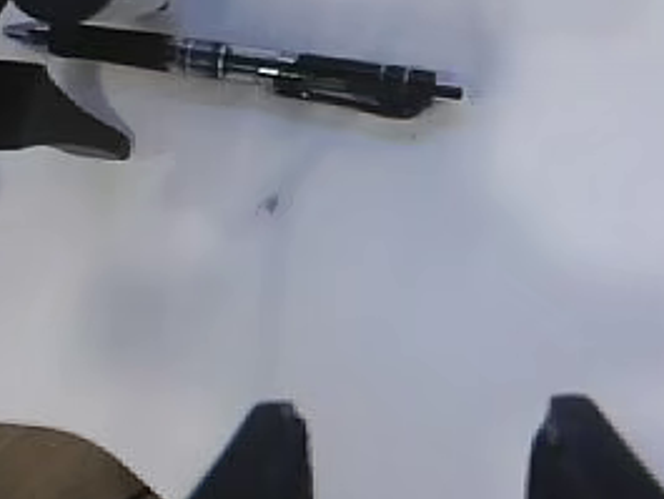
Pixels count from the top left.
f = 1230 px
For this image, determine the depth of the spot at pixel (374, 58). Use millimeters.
381
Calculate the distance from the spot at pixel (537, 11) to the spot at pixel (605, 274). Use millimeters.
85
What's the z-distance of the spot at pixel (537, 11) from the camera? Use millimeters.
375
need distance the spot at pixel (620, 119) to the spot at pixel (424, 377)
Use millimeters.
97
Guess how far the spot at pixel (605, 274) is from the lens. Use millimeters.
357
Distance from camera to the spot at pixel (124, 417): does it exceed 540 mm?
No.
